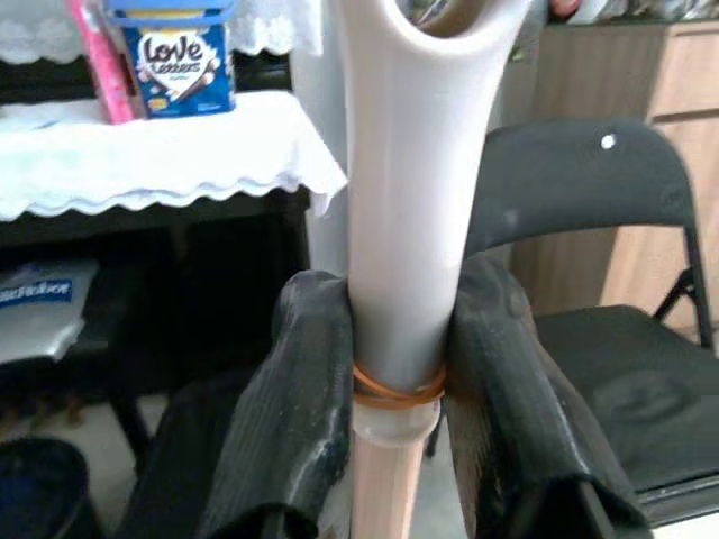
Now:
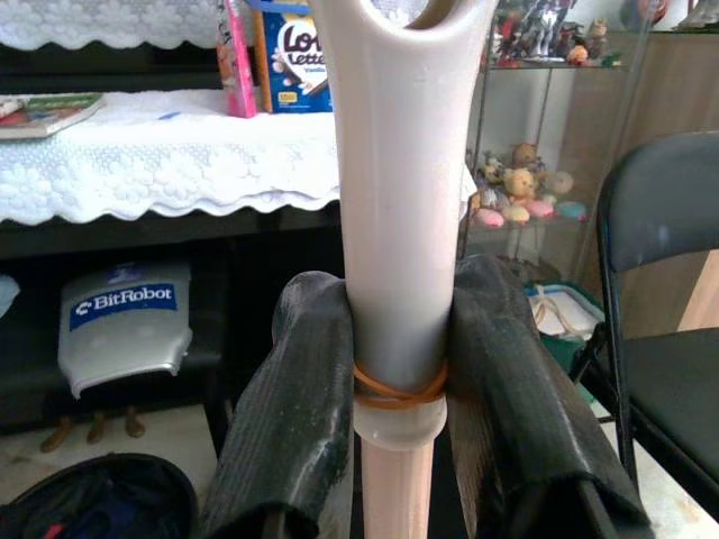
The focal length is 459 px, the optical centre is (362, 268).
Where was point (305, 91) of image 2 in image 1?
[172, 97]
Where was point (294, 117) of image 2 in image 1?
[168, 121]
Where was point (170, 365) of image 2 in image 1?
[54, 352]
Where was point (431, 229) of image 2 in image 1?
moved
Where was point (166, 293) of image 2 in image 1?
[64, 288]
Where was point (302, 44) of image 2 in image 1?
[162, 55]
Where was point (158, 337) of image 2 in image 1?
[48, 327]
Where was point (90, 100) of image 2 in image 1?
out of view
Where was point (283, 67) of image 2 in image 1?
[149, 77]
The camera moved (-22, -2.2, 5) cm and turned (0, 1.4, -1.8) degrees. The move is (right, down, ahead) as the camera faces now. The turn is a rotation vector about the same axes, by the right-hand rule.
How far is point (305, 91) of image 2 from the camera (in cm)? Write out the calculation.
In image 1: (172, 97)
Lens distortion: small
Without the rotation = (172, 97) rotated by (0, -1.4, 1.8) degrees = (164, 89)
Parallax in x = 164 - 305 = -141 px
Pixels from centre = 164 - 362 = -198 px
Depth = (focal length * move right - pixels from centre * move ahead) / parallax = (459 * (-22) - (-198) * 5) / (-141) = (-10098 - (-990)) / (-141) = -9108 / (-141) = 64.6 cm
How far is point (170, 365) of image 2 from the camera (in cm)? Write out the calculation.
In image 1: (54, 352)
Lens distortion: small
Without the rotation = (54, 352) rotated by (0, -1.4, 1.8) degrees = (35, 343)
Parallax in x = 35 - 170 = -135 px
Pixels from centre = 35 - 362 = -327 px
Depth = (focal length * move right - pixels from centre * move ahead) / parallax = (459 * (-22) - (-327) * 5) / (-135) = (-10098 - (-1635)) / (-135) = -8463 / (-135) = 62.7 cm
